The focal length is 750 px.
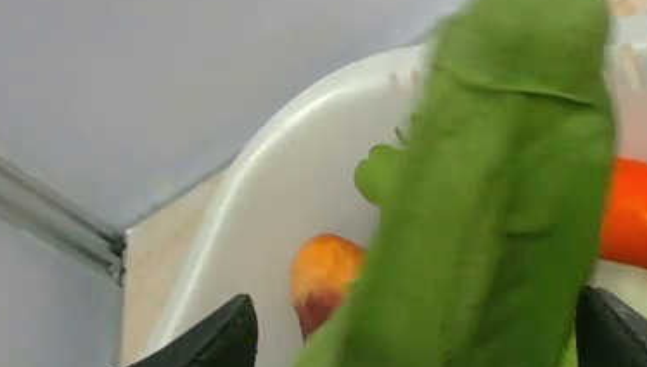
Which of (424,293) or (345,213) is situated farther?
(345,213)

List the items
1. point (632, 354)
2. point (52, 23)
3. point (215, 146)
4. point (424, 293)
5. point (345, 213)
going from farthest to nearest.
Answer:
point (215, 146), point (52, 23), point (345, 213), point (424, 293), point (632, 354)

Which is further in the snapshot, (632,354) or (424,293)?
(424,293)

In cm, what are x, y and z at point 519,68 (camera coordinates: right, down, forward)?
(3.4, -2.0, 12.7)

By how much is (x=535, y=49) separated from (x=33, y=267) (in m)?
0.598

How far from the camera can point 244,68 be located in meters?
0.619

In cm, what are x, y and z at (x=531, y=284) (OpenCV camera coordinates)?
(3.7, 1.8, 13.0)

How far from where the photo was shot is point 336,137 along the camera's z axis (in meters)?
0.359

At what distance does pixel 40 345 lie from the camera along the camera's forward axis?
2.007ft

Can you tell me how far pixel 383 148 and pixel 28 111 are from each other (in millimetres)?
381

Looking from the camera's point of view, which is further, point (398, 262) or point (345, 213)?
point (345, 213)

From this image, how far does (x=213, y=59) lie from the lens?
0.610 m

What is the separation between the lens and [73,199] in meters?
0.691

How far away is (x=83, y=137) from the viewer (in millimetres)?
647

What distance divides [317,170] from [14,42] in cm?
32.0

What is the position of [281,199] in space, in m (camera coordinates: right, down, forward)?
(-0.019, 0.008, 0.369)

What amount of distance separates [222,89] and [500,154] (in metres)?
0.521

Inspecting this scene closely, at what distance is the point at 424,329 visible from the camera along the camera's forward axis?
0.125 metres

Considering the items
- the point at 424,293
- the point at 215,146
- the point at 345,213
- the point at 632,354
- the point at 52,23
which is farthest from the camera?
the point at 215,146

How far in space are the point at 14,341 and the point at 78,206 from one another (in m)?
0.144

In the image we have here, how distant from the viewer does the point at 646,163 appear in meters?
0.293

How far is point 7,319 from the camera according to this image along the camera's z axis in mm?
599

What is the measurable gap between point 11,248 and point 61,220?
55mm
